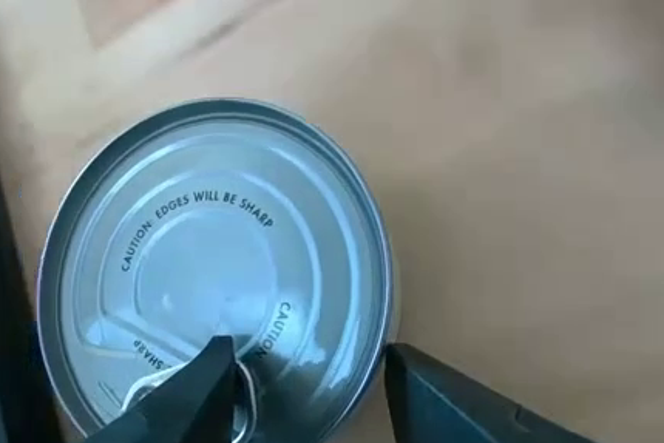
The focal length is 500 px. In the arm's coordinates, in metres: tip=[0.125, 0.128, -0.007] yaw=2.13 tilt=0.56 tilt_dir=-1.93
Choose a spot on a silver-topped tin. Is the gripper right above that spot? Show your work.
Silver-topped tin: pixel (215, 286)
Spot straight below the gripper: (318, 369)
Error right in the image: about -0.022 m
Error up in the image: about 0.018 m
Image right, in the arm's axes = (cos(yaw), sin(yaw)) = (cos(2.13), sin(2.13)) = (-0.531, 0.848)
Image up, in the arm's axes = (-sin(yaw), cos(yaw)) = (-0.848, -0.531)
Move = error right * image right + error up * image up = -0.022 * (-0.531, 0.848) + 0.018 * (-0.848, -0.531) = (-0.004, -0.028) m
Goal = tip + move = (0.125, 0.128) + (-0.004, -0.028) = (0.121, 0.100) m
Distance to move = sqrt((-0.004)^2 + (-0.028)^2) = 0.028 m
Lined up (within 0.02 m)? 0.028 >= 0.02, so no
